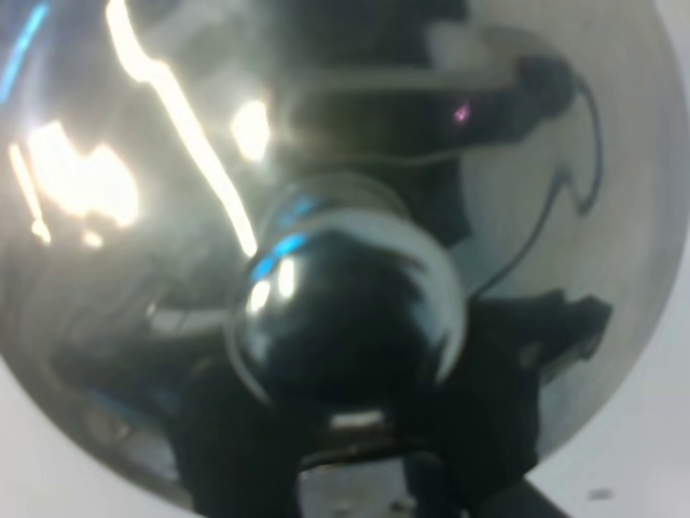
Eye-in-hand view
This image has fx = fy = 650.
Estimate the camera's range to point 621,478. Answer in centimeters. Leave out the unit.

29.1

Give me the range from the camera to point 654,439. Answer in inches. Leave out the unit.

11.6

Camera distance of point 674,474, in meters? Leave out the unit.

0.298

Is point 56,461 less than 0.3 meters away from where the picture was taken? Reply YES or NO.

YES

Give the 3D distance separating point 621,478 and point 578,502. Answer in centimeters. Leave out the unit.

2.2

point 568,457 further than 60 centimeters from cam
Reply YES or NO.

NO

